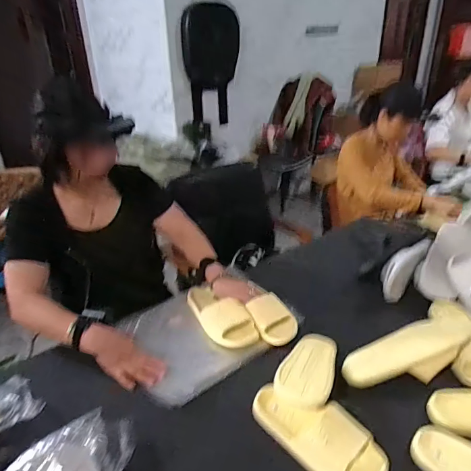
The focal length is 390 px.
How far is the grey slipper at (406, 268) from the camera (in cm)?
107.4
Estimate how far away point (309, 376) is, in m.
0.76
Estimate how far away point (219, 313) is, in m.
0.95
